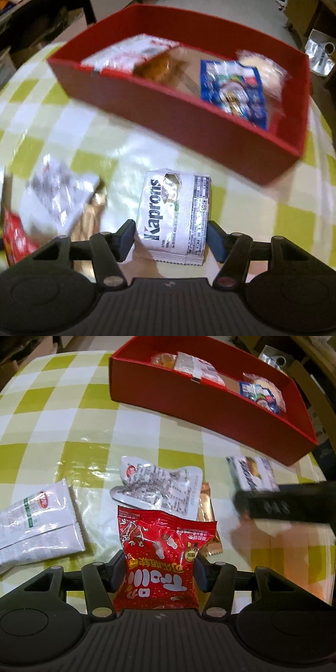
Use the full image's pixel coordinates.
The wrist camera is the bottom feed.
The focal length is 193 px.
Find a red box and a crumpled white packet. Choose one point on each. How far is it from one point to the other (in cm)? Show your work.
Red box: pixel (212, 406), depth ≈ 19.5 cm
Crumpled white packet: pixel (161, 488), depth ≈ 18.5 cm
Difference in the image plane ≈ 11.7 cm
Depth difference = 19.5 - 18.5 = 1.0 cm
Distance = sqrt(difference in the image plane^2 + depth difference^2) = sqrt(11.7^2 + 1.0^2) = 11.7 cm
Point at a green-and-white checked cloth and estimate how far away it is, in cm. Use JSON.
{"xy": [57, 426], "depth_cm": 20.0}
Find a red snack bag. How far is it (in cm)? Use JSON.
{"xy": [161, 543], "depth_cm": 13.9}
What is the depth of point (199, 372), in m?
0.166
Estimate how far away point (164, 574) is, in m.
0.134
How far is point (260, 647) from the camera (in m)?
0.039
